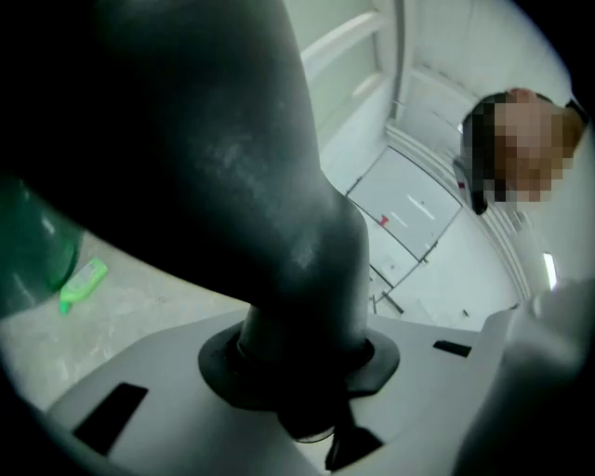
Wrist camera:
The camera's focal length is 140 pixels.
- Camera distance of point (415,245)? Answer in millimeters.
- 1420 mm.
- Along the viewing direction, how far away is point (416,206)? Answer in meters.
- 1.405 m.
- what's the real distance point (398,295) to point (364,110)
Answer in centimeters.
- 334.4 cm.
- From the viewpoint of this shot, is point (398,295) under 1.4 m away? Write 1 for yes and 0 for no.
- 0
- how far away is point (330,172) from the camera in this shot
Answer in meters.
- 2.090 m.
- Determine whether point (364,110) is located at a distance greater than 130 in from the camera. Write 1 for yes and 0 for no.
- 0
